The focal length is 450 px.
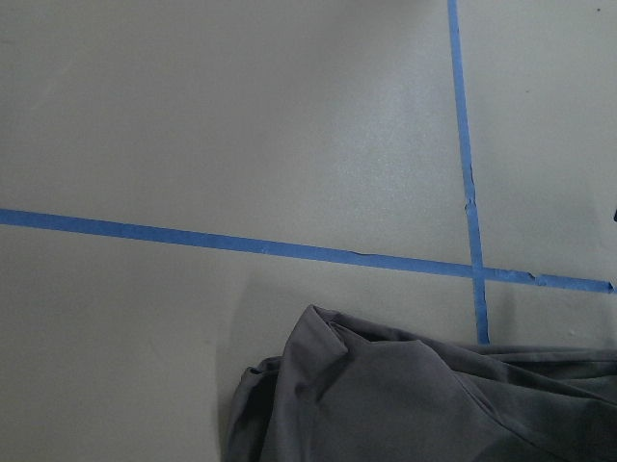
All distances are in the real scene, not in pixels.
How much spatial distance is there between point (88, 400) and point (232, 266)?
0.12m

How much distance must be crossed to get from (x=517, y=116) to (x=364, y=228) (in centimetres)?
19.8

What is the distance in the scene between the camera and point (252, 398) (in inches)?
10.81

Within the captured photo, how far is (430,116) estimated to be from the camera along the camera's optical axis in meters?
0.39

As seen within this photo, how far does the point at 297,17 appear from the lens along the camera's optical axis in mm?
389

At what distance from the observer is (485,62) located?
42.7 centimetres

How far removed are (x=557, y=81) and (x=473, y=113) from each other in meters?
0.12

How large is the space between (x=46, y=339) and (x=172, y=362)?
0.07 meters

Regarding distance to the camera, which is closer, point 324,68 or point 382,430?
point 382,430

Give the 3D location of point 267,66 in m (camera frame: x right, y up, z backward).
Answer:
(-0.034, 0.135, -0.364)

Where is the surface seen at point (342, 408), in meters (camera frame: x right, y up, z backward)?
(0.022, -0.112, -0.287)

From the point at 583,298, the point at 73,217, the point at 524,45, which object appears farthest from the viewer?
the point at 524,45

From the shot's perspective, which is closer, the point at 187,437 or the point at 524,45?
the point at 187,437

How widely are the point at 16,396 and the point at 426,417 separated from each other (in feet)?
0.82

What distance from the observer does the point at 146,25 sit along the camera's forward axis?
0.35m

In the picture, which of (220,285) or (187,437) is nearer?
(187,437)

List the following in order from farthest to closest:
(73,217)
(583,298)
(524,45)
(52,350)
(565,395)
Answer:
1. (524,45)
2. (583,298)
3. (565,395)
4. (73,217)
5. (52,350)

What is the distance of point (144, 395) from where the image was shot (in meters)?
0.27

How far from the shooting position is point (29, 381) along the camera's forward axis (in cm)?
25.4

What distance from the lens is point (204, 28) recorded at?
1.187 ft

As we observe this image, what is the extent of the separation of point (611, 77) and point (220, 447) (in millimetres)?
511

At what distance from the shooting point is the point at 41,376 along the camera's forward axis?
25.6 cm

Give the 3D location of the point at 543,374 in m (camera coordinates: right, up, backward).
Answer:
(0.171, -0.104, -0.327)
